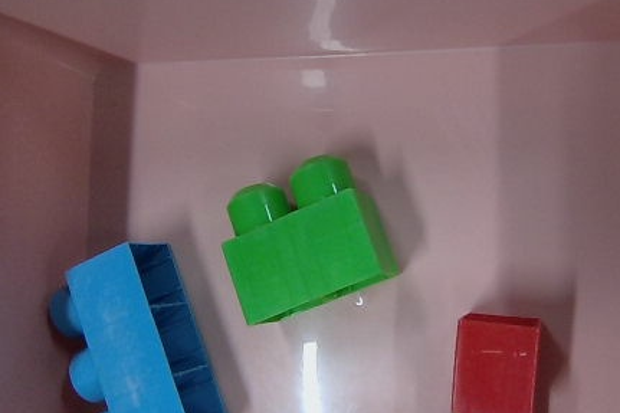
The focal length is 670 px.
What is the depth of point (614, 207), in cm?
27.8
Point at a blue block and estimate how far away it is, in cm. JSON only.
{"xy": [144, 363], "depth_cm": 29.6}
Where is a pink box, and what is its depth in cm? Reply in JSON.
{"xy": [576, 95], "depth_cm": 28.4}
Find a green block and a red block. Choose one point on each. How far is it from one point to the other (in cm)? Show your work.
Green block: at (308, 255), depth ≈ 27.7 cm
Red block: at (497, 347), depth ≈ 25.8 cm
Difference in the image plane ≈ 8.3 cm
Depth difference = 27.7 - 25.8 = 1.9 cm
Distance = √(difference in the image plane² + depth difference²) = √(8.3² + 1.9²) = 8.5 cm
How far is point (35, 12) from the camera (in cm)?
27.9
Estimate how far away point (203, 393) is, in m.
0.311
